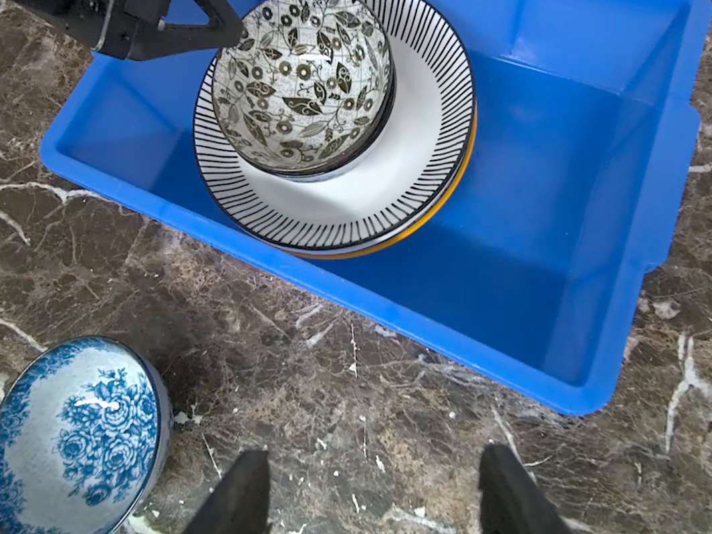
> Would the gripper have to move left or right to meet the blue floral bowl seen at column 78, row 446? Tell me briefly.
Looks like left.
> What's the horizontal offset of the blue plastic bin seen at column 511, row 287 from the tool tip in this view? Answer in inches. Tell me briefly.
Probably 3.9 in to the right.
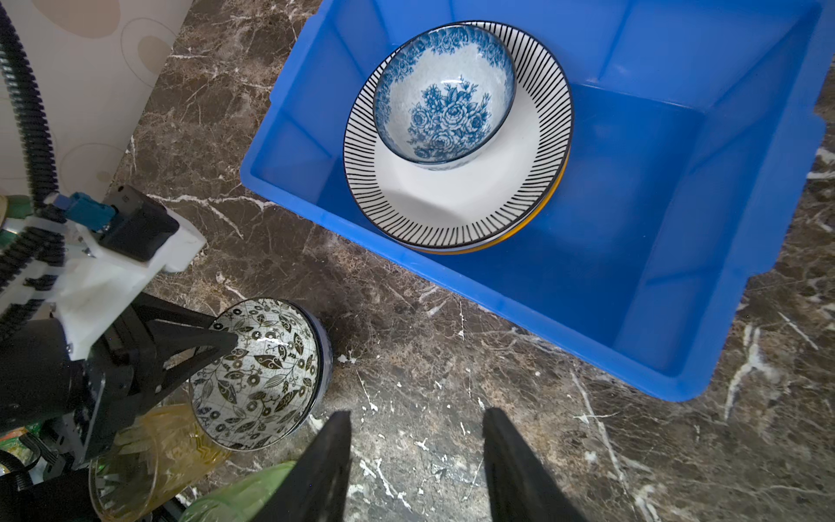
> Would the gripper have to move left or right to meet the blue plastic bin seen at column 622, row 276? Tell me briefly.
Looks like right.
> What's the horizontal offset of the striped plate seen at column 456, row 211 from the tool tip in this view? Answer in inches. Tell me briefly.
Probably 1.5 in to the right.
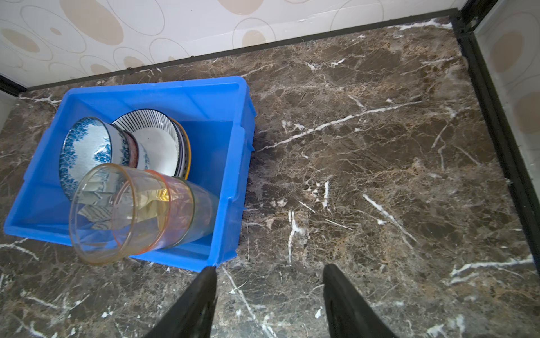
> Would the gripper have to move left or right to meet the blue plastic bin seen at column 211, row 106? Tell me briefly.
Looks like left.
